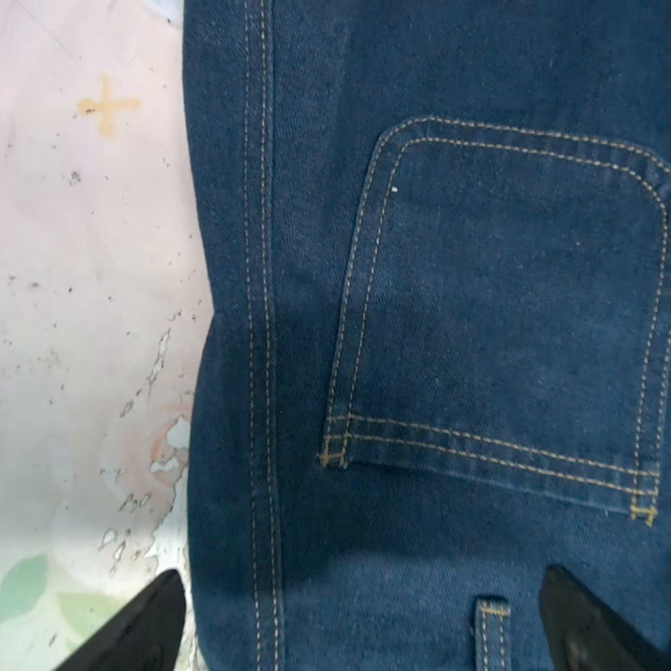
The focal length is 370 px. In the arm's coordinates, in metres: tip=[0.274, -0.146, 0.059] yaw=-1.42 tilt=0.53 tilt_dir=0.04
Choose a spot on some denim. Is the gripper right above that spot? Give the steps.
Denim: pixel (505, 194)
Spot straight below the gripper: (349, 526)
Error right in the picture ≈ 0.056 m
Error up in the picture ≈ 0.110 m
Picture right, in the arm's axes = (cos(yaw), sin(yaw)) = (cos(-1.42), sin(-1.42)) = (0.150, -0.989)
Picture up, in the arm's axes = (-sin(yaw), cos(yaw)) = (0.989, 0.150)
Move = error right × picture right + error up × picture up = 0.056 × (0.150, -0.989) + 0.110 × (0.989, 0.150) = (0.117, -0.039) m
New position = tip + move = (0.274, -0.146) + (0.117, -0.039) = (0.391, -0.185) m
Distance to move = √(0.117² + (-0.039)²) = 0.123 m
Lined up (within 0.02 m)? 0.123 ≥ 0.02, so no
